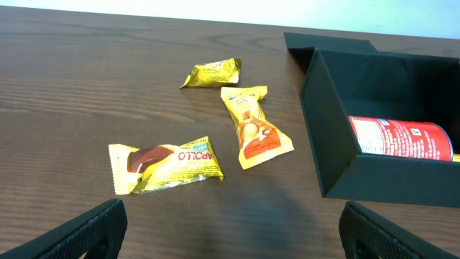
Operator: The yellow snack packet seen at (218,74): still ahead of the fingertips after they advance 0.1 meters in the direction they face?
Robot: yes
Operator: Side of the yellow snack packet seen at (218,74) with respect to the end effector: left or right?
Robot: left
